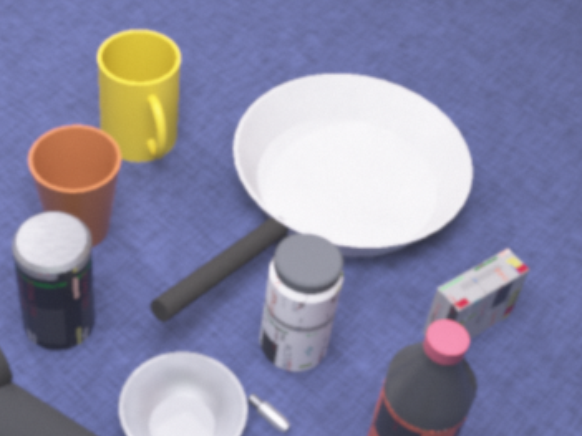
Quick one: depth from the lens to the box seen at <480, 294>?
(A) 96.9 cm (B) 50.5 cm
(A) 96.9 cm
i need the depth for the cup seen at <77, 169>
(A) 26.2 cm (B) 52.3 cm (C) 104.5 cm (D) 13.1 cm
(C) 104.5 cm
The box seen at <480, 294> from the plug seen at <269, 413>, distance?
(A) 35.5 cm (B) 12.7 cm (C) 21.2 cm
(C) 21.2 cm
